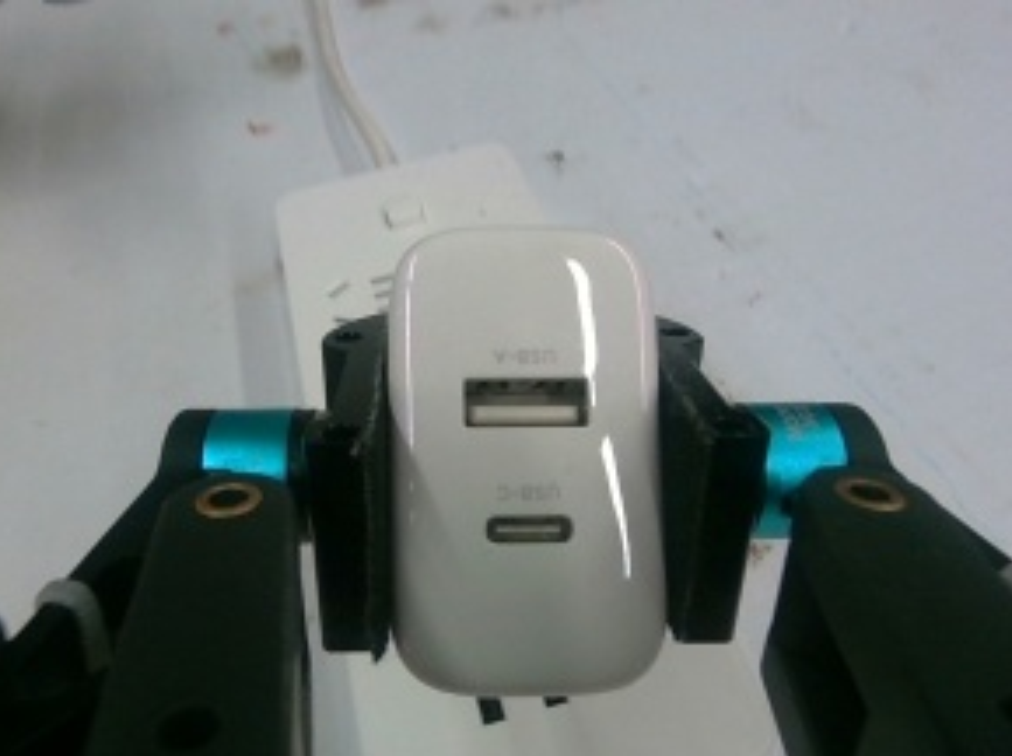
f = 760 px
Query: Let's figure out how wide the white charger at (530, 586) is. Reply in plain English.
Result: 1.3 inches, roughly.
